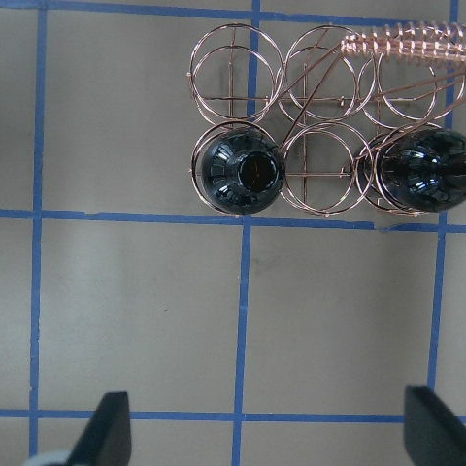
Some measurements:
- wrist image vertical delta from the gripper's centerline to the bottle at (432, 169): 9.1 centimetres up
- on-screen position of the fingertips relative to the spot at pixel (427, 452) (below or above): above
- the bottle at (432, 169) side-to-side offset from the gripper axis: 14.9 centimetres right
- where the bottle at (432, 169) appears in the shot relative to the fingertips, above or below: above
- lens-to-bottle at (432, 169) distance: 35.8 centimetres
